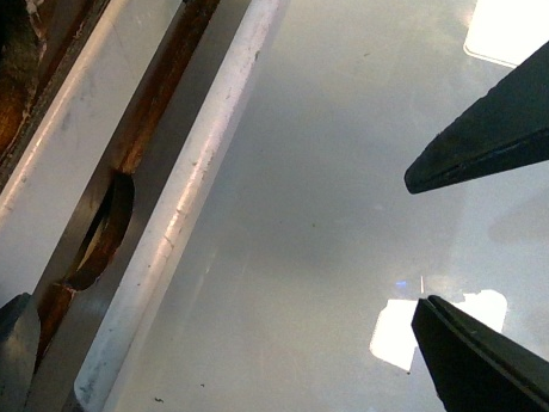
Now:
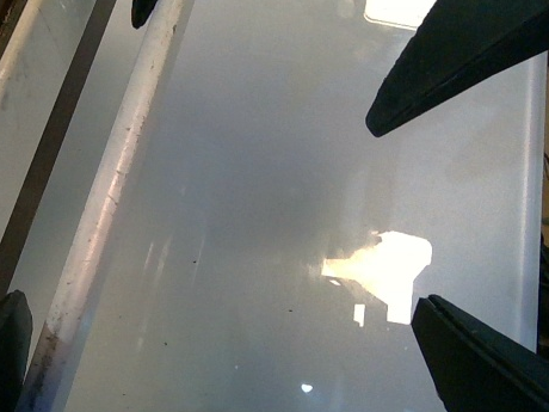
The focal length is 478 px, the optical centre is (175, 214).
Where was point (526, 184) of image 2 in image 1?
out of view
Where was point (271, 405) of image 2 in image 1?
out of view
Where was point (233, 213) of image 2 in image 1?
hidden
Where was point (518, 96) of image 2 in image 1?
out of view
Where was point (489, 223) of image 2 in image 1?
out of view
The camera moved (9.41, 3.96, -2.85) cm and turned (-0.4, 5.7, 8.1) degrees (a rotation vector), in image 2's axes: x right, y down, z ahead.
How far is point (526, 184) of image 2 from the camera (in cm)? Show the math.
Match in image 1: out of view, so can't triangulate
Estimated depth: about 27.6 cm
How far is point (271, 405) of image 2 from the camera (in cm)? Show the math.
Match in image 1: out of view, so can't triangulate
Estimated depth: about 25.3 cm
